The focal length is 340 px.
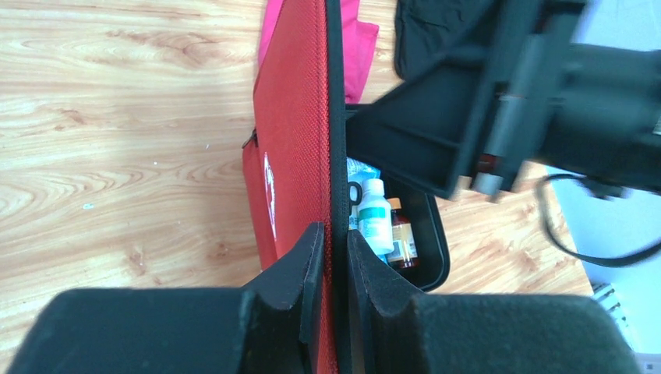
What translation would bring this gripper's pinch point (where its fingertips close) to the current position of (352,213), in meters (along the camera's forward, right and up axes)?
(0.302, 0.022, -0.013)

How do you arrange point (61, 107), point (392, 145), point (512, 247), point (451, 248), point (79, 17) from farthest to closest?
point (512, 247) > point (451, 248) > point (79, 17) > point (61, 107) > point (392, 145)

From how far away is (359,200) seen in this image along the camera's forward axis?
0.46 m

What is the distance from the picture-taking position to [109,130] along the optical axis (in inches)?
15.38

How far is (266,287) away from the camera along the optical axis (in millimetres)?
79

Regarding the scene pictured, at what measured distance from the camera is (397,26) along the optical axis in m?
0.63

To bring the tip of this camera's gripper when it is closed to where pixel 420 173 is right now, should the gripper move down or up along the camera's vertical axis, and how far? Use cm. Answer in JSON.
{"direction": "up", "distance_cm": 2.7}

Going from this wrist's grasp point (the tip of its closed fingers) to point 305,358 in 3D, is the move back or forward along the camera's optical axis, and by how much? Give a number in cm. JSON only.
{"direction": "back", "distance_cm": 7.3}

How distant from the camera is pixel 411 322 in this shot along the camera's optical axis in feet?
0.12

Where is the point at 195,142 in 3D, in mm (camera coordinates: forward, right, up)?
(429, -180, 61)

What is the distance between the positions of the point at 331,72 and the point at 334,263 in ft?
0.28

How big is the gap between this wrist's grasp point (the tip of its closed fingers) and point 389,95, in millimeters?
71

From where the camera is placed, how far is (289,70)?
20.0cm

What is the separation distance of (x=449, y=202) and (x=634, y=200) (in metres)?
0.39

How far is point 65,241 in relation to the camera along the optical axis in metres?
0.35

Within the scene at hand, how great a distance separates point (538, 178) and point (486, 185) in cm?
67.2

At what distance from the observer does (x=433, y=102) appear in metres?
0.15

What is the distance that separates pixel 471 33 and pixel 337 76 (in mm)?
59

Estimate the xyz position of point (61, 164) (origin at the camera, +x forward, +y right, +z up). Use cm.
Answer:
(36.3, -29.9, 2.8)

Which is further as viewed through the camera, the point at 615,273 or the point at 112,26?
the point at 615,273

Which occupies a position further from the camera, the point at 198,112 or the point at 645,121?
the point at 198,112

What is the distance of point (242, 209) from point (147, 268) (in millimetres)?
125

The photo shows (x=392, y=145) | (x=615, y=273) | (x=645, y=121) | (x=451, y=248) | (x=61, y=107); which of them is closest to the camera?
(x=645, y=121)

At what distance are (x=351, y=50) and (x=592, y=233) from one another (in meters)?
0.65

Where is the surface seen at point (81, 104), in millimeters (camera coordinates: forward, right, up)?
(385, -296, 100)

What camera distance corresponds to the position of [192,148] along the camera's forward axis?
16.75 inches

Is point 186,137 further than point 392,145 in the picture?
Yes
